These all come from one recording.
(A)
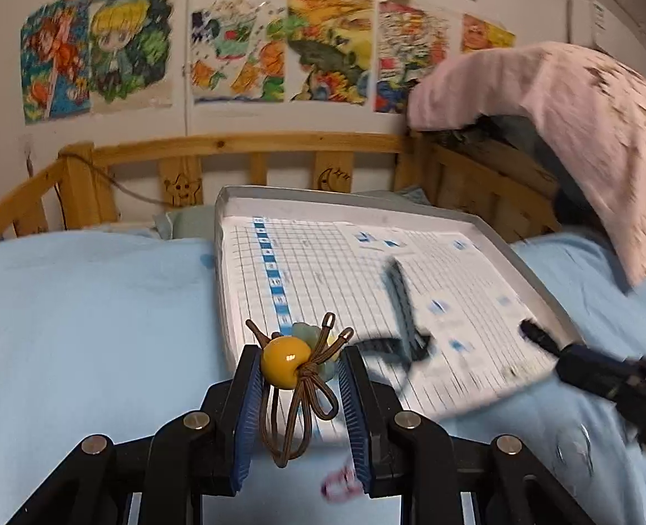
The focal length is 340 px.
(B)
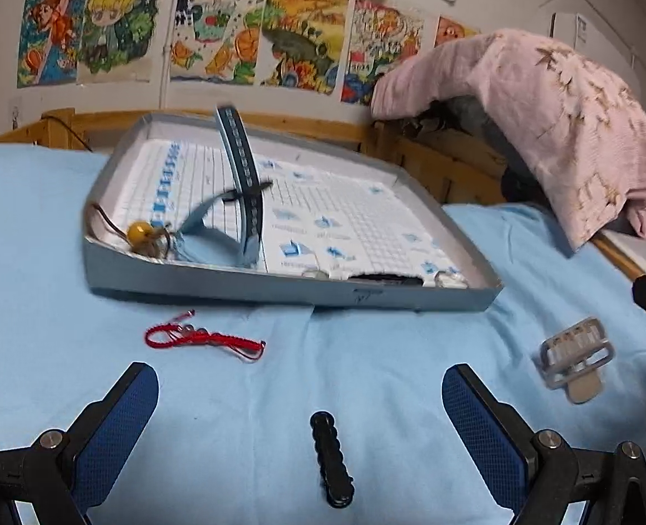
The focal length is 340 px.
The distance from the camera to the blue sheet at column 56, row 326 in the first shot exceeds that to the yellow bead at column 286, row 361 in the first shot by 0.053 m.
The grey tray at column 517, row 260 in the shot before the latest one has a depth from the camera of 0.385 m.
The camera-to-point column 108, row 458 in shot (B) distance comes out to 0.065 m.
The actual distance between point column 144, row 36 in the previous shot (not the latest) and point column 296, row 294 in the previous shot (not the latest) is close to 0.894 m.
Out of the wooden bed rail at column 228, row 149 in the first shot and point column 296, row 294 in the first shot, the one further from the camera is the wooden bed rail at column 228, row 149 in the first shot.
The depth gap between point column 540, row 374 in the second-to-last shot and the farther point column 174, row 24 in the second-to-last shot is 0.423 m.
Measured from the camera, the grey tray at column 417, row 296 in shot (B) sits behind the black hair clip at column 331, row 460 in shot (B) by 0.098 m.
